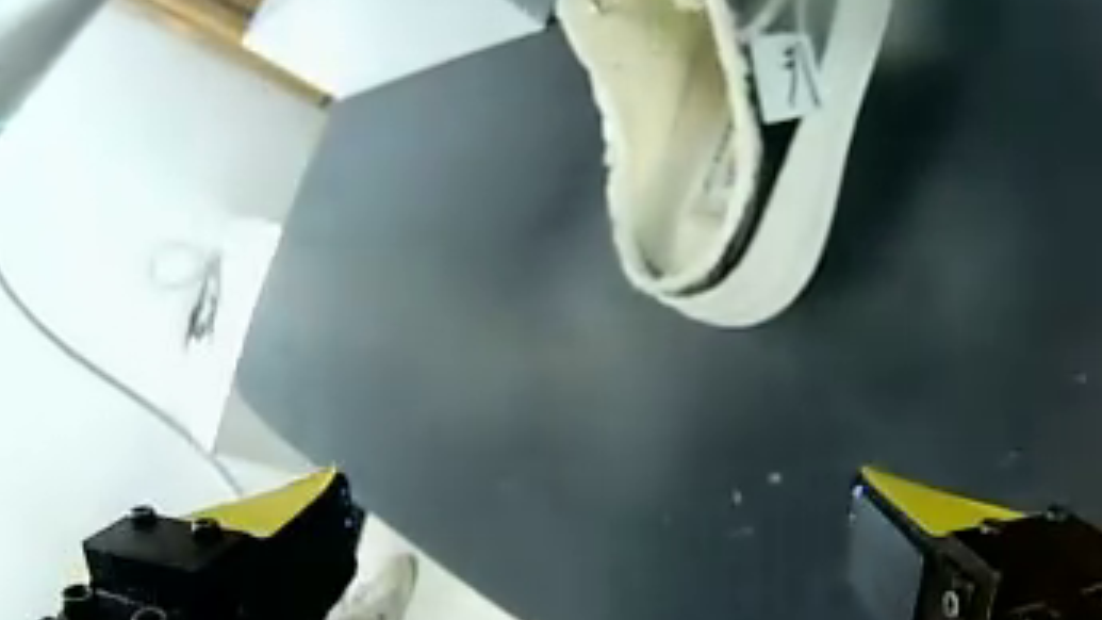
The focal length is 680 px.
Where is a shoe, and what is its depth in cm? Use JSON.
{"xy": [723, 17], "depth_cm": 22.9}
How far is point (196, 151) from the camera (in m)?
1.339
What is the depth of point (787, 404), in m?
0.253
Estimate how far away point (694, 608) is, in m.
0.242
